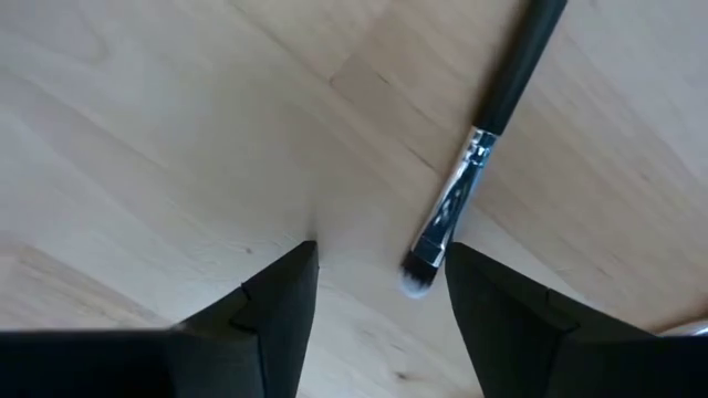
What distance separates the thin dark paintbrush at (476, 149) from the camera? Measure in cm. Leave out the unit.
9.8
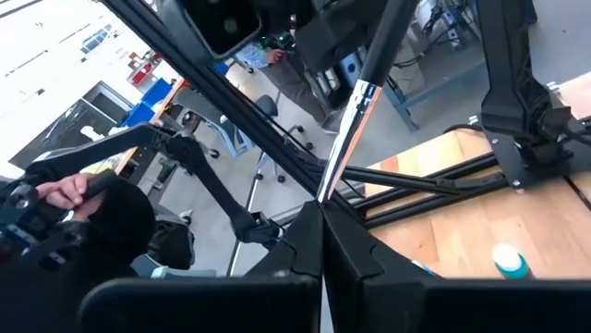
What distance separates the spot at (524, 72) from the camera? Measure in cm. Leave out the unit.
39.2
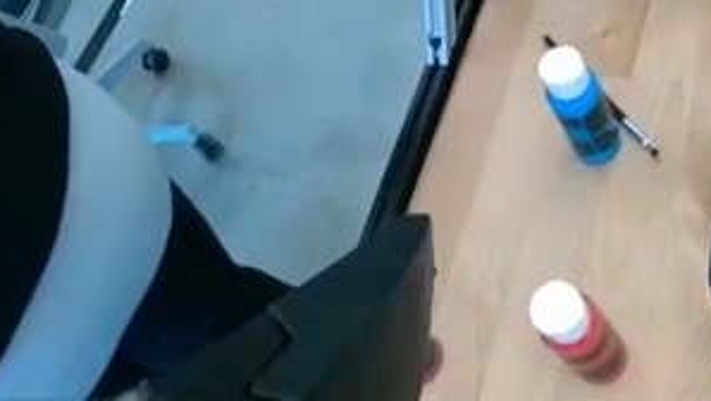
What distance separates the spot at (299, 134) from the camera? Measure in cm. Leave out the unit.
183.5
